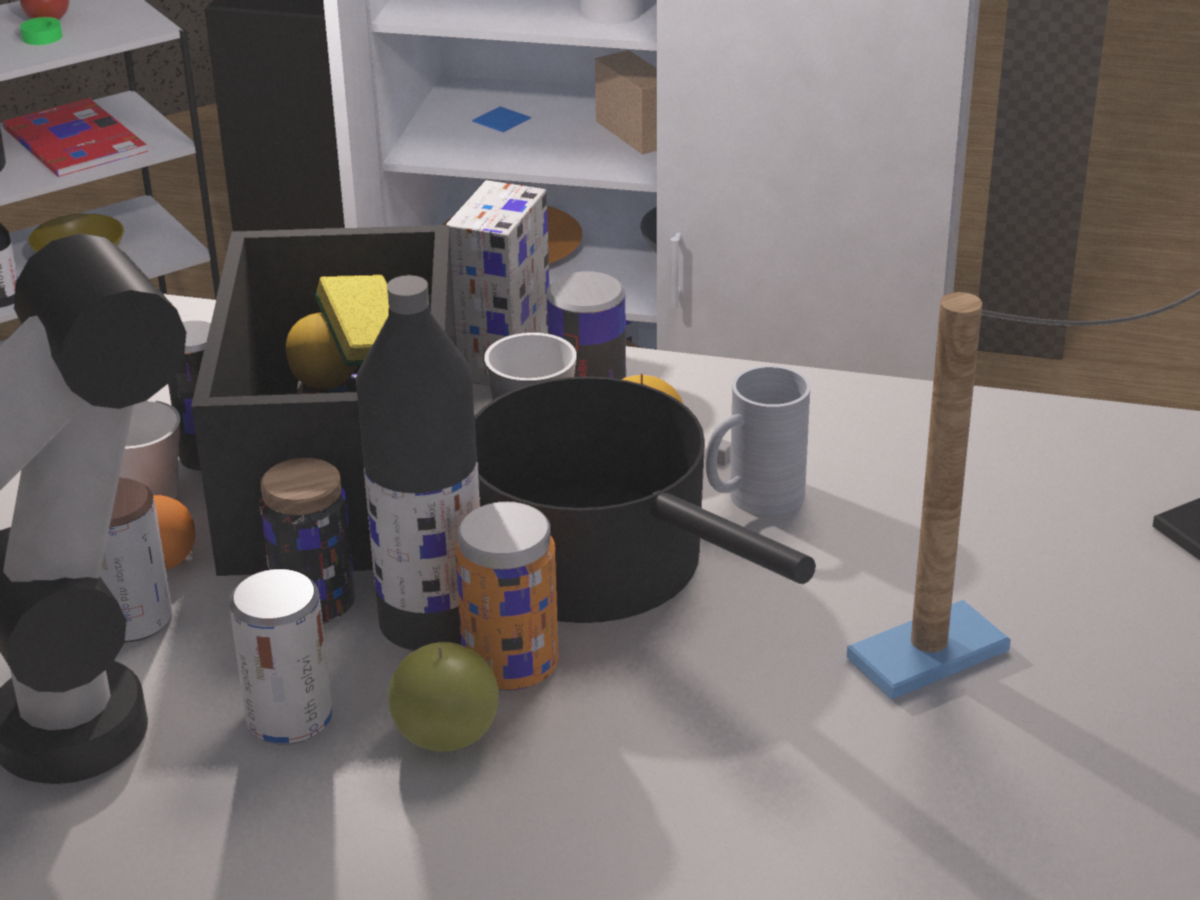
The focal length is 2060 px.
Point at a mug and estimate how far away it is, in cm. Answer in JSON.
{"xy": [765, 441], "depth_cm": 176.2}
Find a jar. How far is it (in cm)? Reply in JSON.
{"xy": [309, 529], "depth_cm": 162.7}
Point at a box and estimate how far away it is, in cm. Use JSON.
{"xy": [499, 269], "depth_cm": 191.3}
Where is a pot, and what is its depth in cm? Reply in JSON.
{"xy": [610, 465], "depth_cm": 182.6}
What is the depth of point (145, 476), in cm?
179.5
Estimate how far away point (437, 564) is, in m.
1.609
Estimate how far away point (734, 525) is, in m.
1.570
